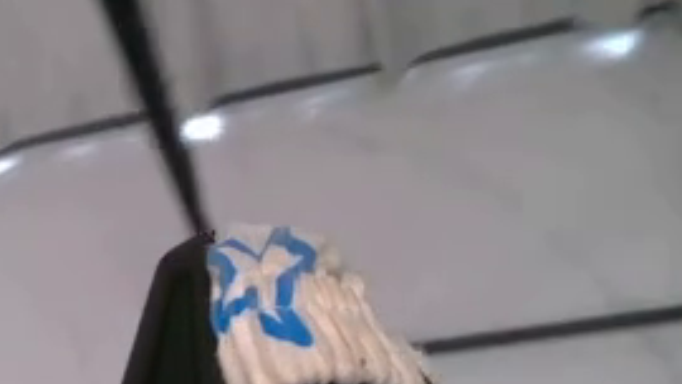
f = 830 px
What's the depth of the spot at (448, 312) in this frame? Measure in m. about 1.28 meters
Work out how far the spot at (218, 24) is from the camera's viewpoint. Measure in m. about 1.60 meters
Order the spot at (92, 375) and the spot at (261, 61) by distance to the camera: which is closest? the spot at (92, 375)
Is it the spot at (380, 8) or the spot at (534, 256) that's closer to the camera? the spot at (534, 256)
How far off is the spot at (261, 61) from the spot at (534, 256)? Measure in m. about 0.66 meters
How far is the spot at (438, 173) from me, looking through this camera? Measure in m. about 1.49 meters
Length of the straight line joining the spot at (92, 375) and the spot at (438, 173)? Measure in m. about 0.69 meters
